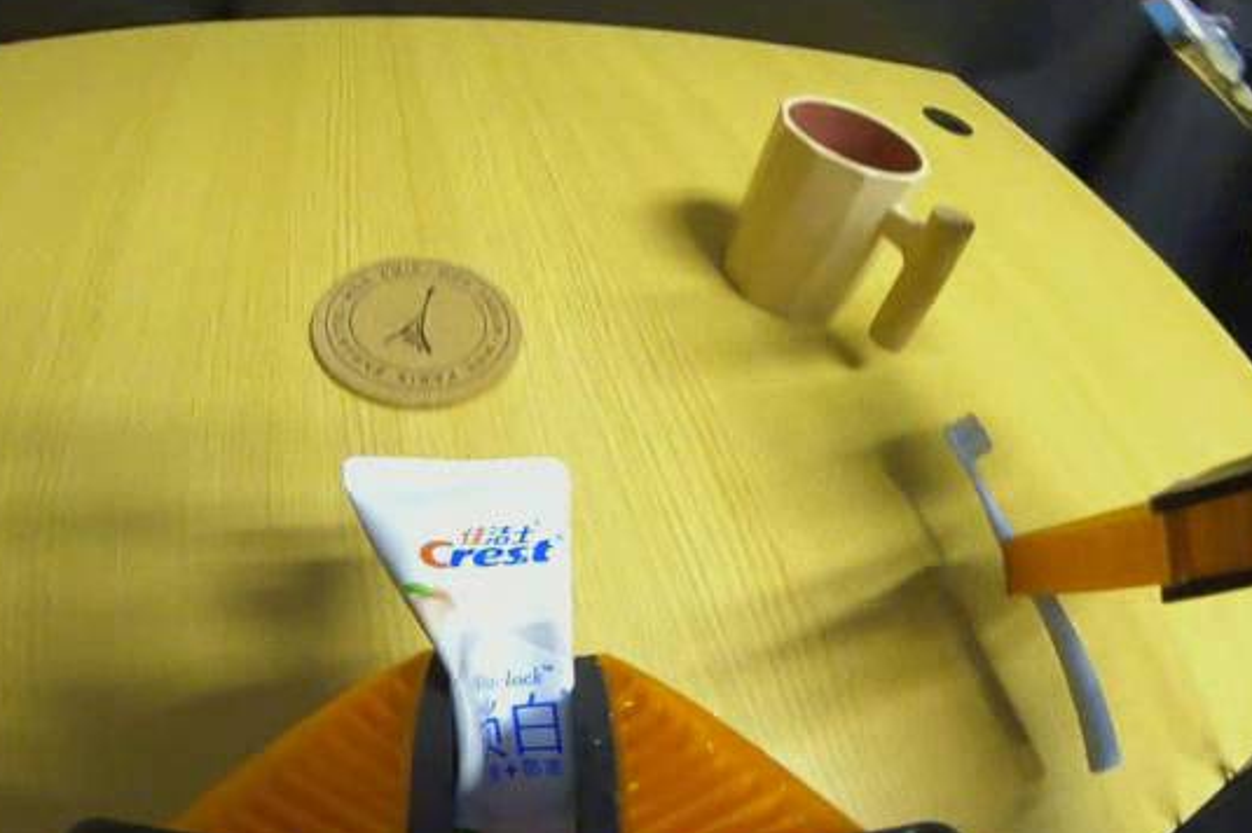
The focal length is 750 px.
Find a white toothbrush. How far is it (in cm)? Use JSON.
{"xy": [967, 436], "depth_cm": 32.2}
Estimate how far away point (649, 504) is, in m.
0.279
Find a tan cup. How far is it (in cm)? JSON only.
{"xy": [843, 167], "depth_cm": 29.8}
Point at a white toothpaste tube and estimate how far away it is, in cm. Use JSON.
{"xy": [469, 518], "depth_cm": 13.2}
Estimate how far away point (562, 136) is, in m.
0.459
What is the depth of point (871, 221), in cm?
31.4
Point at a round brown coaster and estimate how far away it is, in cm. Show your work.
Position in the image: (417, 319)
Opposite edges: (312, 332), (518, 332)
Apparent size = 518 - 312 = 206 px
Actual size ≈ 9.0 cm
Depth = focal length · actual size / apparent size = 750 · 9.0 / 206 = 32.8 cm
